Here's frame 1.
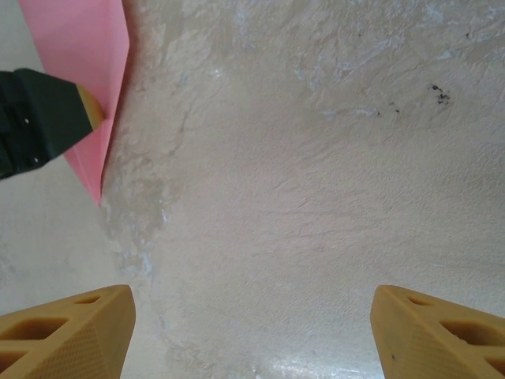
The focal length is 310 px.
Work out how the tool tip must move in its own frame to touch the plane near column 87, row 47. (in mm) 152 left / 60 up / 237 forward
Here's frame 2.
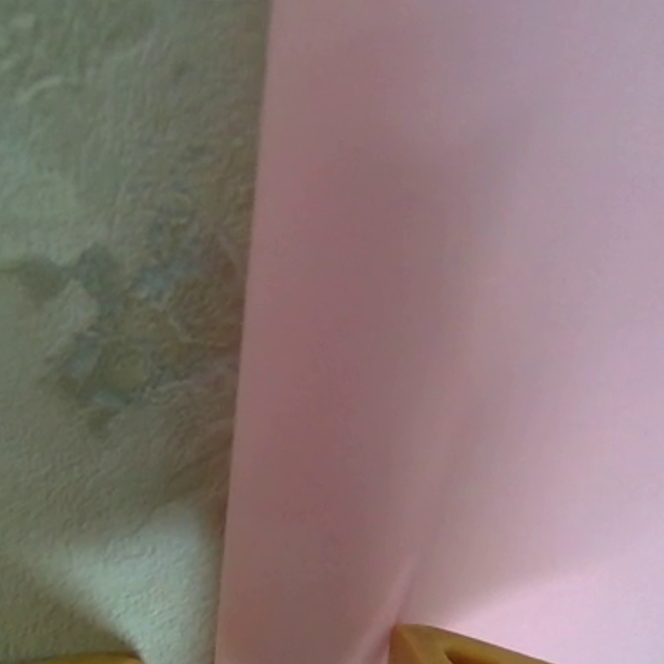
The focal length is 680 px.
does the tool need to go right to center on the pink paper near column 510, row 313 Yes.
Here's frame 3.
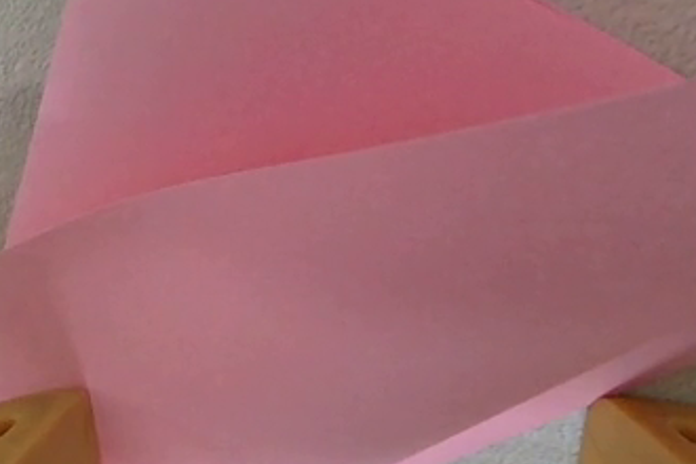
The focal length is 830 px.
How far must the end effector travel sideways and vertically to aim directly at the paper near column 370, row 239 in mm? 2 right / 26 up
